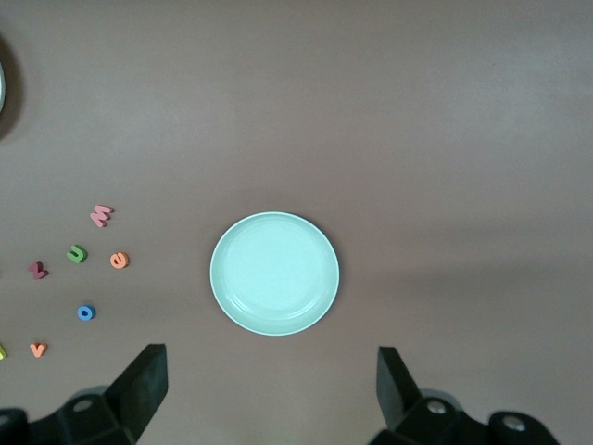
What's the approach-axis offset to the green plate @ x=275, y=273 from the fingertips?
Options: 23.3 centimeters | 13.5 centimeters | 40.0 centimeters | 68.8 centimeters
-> 40.0 centimeters
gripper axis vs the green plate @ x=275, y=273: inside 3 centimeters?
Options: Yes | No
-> No
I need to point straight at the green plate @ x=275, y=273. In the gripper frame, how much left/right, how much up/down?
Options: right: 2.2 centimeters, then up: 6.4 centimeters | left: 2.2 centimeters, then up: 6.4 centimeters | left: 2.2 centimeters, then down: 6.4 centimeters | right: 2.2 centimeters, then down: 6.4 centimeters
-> left: 2.2 centimeters, then down: 6.4 centimeters
